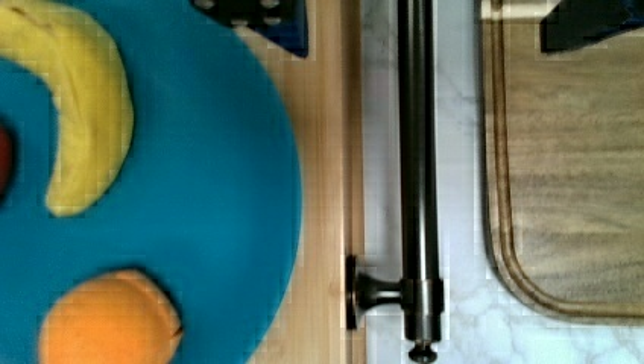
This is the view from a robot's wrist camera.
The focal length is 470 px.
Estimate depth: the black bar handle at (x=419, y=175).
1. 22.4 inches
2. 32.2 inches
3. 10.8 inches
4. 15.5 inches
3
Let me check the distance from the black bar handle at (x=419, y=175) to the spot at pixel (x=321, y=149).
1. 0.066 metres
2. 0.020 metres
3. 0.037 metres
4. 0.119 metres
1
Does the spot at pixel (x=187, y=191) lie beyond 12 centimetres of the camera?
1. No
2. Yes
2
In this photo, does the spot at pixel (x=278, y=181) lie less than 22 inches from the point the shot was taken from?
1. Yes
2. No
1
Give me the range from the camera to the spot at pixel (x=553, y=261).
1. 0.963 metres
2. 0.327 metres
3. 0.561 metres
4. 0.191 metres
2
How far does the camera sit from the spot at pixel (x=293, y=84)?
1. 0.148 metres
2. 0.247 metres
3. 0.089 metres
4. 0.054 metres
2
